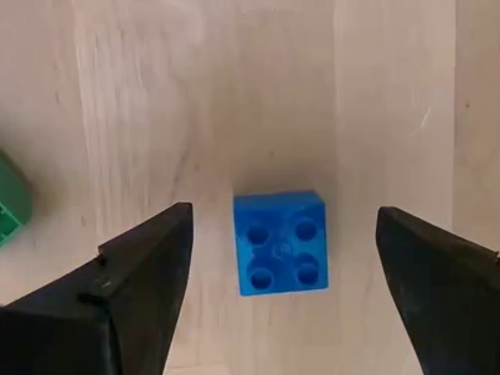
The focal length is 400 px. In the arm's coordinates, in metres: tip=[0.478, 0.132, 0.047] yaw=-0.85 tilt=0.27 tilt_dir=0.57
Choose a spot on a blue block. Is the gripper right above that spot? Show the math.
Blue block: at (281, 220)
Going straight down, the gripper lands at: (284, 209)
Offset right in the picture ≈ -0.001 m
Offset up in the picture ≈ -0.003 m
Picture right, in the arm's axes = (cos(yaw), sin(yaw)) = (cos(-0.85), sin(-0.85)) = (0.660, -0.751)
Picture up, in the arm's axes = (-sin(yaw), cos(yaw)) = (0.751, 0.660)
Move = offset right × picture right + offset up × picture up = -0.001 × (0.660, -0.751) + (-0.003) × (0.751, 0.660) = (-0.003, -0.001) m
Goal = tip + move = (0.478, 0.132) + (-0.003, -0.001) = (0.475, 0.131) m
Length of the move = √((-0.003)² + (-0.001)²) = 0.003 m
Lined up (within 0.02 m)? 0.003 < 0.02, so yes
